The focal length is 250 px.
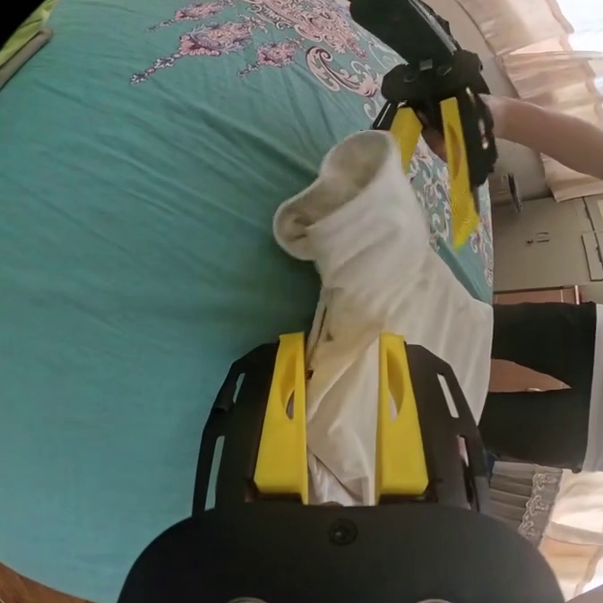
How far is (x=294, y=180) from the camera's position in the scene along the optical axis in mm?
207

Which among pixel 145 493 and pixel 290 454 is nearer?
pixel 290 454

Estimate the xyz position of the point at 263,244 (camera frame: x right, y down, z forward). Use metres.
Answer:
(-0.028, -0.043, 0.187)

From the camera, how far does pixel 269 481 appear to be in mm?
58

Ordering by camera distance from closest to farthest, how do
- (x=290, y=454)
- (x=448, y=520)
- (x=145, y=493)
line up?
1. (x=448, y=520)
2. (x=290, y=454)
3. (x=145, y=493)

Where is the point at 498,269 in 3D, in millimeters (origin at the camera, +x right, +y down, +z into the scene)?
(1929, -394, 2017)

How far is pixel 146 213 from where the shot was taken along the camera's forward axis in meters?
0.144

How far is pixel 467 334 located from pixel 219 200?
0.347 m

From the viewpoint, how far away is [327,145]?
0.231 meters

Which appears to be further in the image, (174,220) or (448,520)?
(174,220)

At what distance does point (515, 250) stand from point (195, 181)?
2872mm

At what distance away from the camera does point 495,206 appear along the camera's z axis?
2.250 metres

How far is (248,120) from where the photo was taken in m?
0.189

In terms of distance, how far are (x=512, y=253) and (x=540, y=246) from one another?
316 mm

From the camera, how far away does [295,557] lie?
0.035 metres

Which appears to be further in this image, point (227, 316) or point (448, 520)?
point (227, 316)

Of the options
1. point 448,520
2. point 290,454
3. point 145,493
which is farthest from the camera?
point 145,493

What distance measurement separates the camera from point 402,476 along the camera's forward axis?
0.176ft

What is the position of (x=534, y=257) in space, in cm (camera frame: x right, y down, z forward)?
(218.9, -52.4, 174.7)

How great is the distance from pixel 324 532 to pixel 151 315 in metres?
0.144

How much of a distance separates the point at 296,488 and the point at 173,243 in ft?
0.501

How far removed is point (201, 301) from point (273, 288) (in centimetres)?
5.3

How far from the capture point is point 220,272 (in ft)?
0.549
